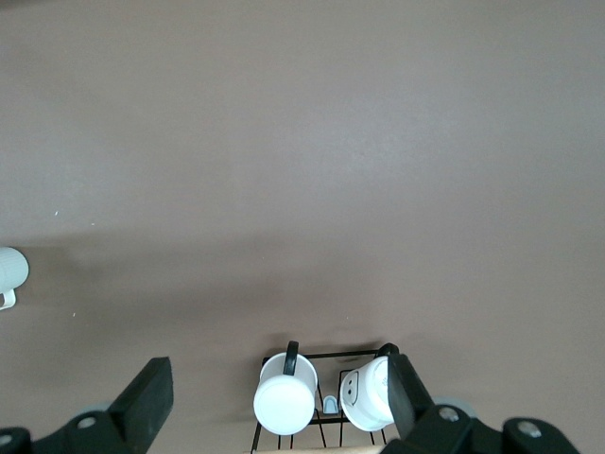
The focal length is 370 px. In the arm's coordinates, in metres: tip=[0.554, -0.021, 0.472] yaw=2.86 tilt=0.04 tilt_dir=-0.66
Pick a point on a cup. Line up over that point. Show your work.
Cup: at (285, 397)
Going straight down, the gripper lands at: (306, 235)
Error right in the picture ≈ -0.032 m
Error up in the picture ≈ -0.218 m
Picture right, in the arm's axes = (cos(yaw), sin(yaw)) = (cos(2.86), sin(2.86)) = (-0.961, 0.278)
Picture up, in the arm's axes = (-sin(yaw), cos(yaw)) = (-0.278, -0.961)
Move = error right × picture right + error up × picture up = -0.032 × (-0.961, 0.278) + (-0.218) × (-0.278, -0.961) = (0.091, 0.201) m
Target = tip + move = (0.554, -0.021) + (0.091, 0.201) = (0.645, 0.180) m
Length of the move = √(0.091² + 0.201²) = 0.221 m
Lined up to begin with (within 0.02 m)? 0.221 ≥ 0.02, so no
